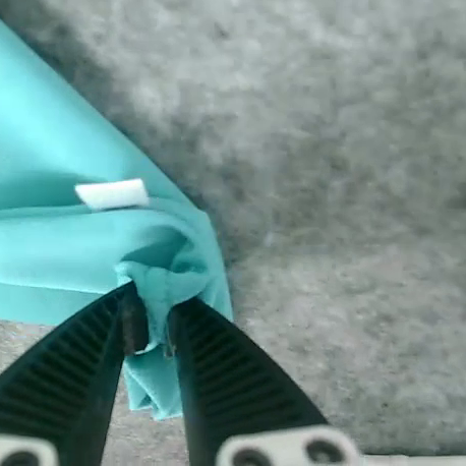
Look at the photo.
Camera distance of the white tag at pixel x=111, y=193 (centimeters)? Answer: 11.6 centimeters
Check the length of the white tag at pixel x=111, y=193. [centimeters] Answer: 1.8 centimeters
